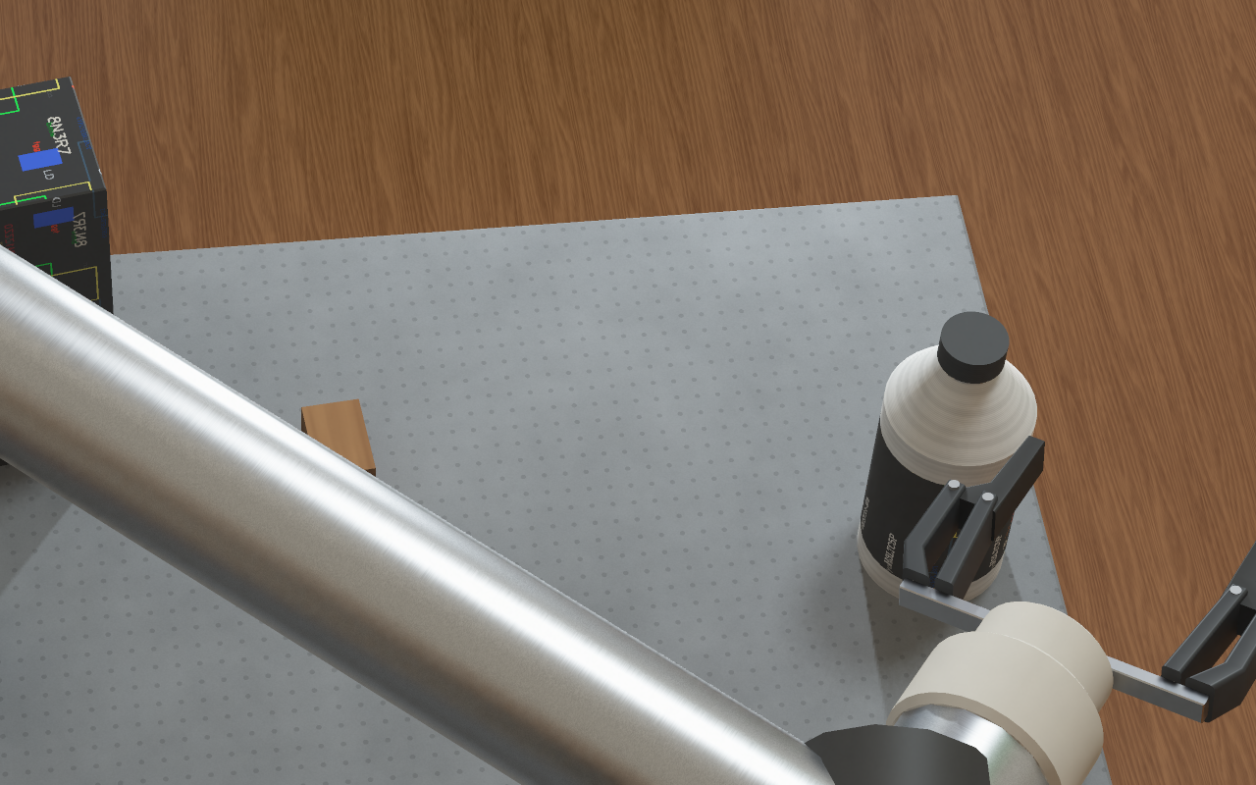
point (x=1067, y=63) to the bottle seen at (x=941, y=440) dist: 5 ft
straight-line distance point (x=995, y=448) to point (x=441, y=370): 1 ft
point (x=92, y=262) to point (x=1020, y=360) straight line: 5 ft
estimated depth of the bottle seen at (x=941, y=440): 6 ft
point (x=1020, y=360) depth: 10 ft
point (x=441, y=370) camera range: 6 ft
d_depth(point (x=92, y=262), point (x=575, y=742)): 1 ft
